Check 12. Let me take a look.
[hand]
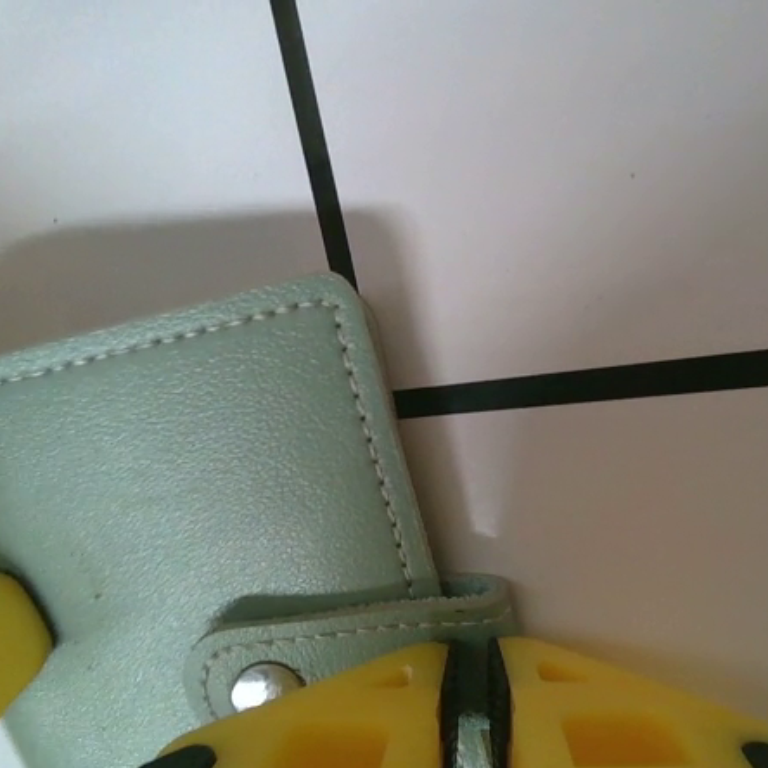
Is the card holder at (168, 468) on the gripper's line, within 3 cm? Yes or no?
No.
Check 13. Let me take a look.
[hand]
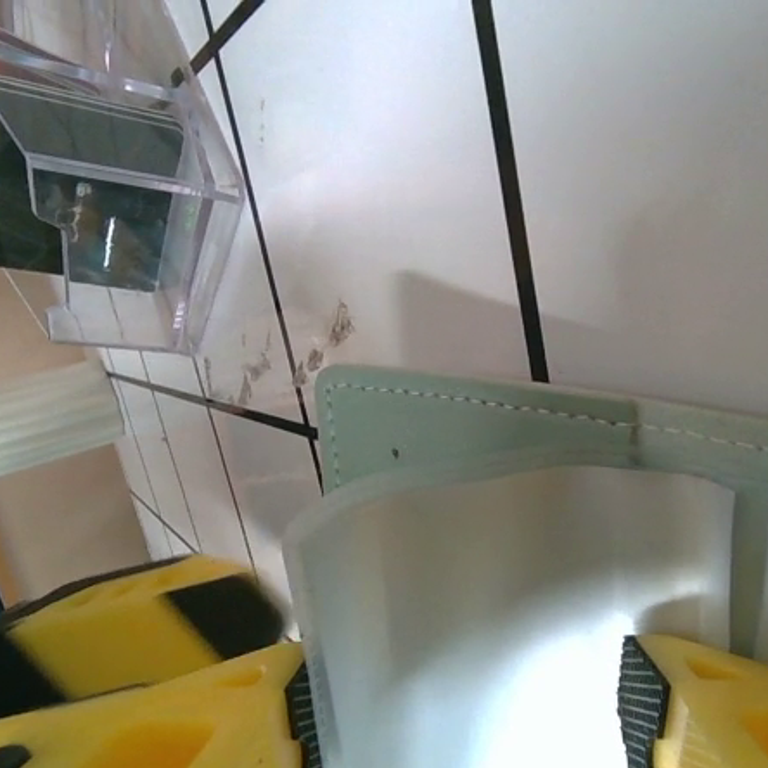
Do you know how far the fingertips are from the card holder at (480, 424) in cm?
4.0 cm.
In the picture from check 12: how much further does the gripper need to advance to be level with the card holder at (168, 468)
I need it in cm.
Around 1.8 cm forward.
